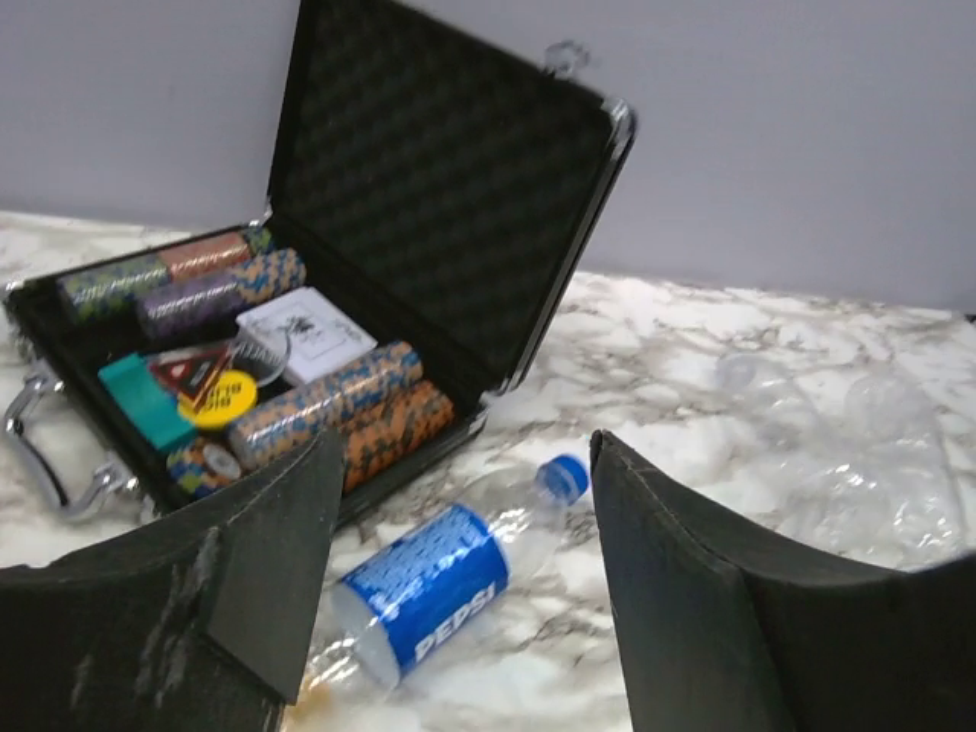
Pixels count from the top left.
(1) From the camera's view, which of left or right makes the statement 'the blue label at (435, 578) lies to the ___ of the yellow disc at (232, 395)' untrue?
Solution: left
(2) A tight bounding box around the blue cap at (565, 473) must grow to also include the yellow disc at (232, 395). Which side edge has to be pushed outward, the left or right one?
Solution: left
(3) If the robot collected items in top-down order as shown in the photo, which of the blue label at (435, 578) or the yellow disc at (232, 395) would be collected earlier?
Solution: the yellow disc
